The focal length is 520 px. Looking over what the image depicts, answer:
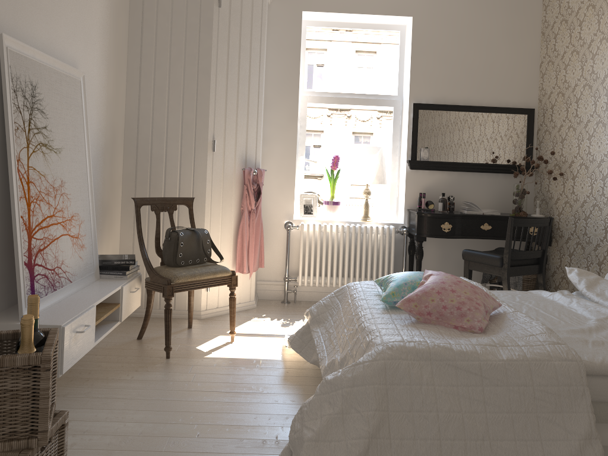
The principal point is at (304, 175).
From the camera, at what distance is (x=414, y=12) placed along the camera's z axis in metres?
4.51

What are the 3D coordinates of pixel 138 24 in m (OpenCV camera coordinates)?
(-1.20, -1.09, 3.80)

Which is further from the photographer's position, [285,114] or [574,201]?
[285,114]

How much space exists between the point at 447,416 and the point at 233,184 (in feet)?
8.58

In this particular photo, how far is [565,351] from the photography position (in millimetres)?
1799

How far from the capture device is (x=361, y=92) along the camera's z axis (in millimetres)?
4787

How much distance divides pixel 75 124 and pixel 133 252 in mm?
1306

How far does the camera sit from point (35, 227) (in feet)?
7.49

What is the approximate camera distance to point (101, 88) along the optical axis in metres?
3.31

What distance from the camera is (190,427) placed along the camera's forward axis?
221 cm

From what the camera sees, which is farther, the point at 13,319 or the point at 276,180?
the point at 276,180

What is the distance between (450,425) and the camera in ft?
5.54

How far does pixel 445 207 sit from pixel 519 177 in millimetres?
717

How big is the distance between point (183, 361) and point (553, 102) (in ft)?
11.3

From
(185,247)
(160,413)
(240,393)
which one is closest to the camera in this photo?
(160,413)

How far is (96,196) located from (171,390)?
1352 mm

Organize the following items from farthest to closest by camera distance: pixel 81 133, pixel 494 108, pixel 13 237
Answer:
pixel 494 108 > pixel 81 133 > pixel 13 237

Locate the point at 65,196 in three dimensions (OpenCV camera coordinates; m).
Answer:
(-1.19, 0.11, 2.60)

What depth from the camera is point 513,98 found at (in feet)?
14.9

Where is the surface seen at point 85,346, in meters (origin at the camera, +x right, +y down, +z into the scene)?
(-0.97, 0.76, 2.33)

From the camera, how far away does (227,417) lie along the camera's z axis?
2.32m

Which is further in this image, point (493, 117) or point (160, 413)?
point (493, 117)

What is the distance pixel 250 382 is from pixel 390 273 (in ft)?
6.38
